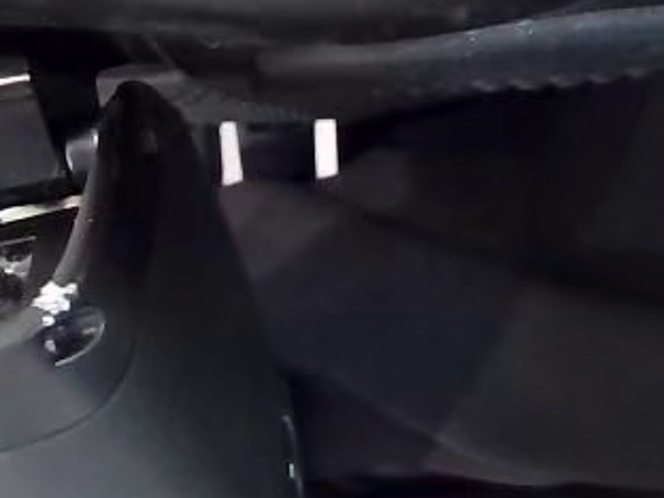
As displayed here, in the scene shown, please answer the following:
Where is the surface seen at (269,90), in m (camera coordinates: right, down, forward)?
(-0.007, -0.018, 0.072)

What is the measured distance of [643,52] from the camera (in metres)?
0.070

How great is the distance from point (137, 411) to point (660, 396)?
0.286 feet

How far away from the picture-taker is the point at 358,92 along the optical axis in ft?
0.241

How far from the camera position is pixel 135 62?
6.4cm

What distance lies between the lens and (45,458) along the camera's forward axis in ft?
0.202

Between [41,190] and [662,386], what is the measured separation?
0.328 feet

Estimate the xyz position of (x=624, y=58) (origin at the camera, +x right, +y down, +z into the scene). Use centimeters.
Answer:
(3.1, -2.0, 7.0)

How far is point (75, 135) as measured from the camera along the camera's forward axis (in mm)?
62

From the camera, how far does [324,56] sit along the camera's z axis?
66mm

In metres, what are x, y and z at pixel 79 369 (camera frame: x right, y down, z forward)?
(-0.022, 0.011, 0.056)

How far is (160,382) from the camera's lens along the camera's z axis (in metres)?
0.065

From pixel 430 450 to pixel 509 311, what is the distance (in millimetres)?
27

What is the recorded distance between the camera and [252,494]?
0.085 m

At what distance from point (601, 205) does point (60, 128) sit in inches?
3.56

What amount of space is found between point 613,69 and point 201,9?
0.047 metres

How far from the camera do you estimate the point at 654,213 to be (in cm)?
11.4
